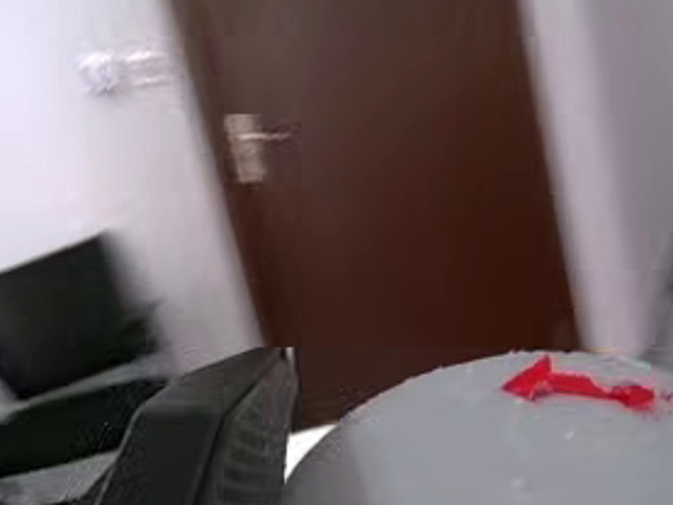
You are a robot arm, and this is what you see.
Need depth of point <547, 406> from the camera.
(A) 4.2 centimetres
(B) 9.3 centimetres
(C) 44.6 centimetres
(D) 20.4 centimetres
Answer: B
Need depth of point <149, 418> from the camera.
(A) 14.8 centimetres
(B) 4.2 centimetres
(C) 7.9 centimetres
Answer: C
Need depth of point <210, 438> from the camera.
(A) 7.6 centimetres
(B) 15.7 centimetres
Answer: A
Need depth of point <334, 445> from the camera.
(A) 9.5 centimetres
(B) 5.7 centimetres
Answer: A
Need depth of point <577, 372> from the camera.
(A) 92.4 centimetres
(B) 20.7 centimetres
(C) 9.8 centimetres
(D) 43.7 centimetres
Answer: C
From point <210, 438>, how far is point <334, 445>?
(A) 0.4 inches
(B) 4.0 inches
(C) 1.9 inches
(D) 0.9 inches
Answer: D
